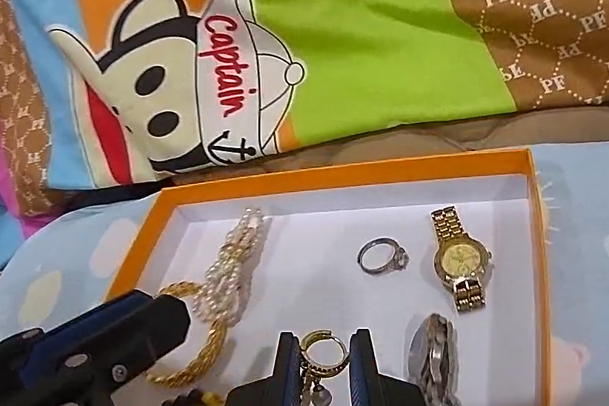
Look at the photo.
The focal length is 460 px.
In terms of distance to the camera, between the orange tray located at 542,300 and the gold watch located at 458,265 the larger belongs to the gold watch.
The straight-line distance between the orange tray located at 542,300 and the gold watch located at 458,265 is 42 millimeters.
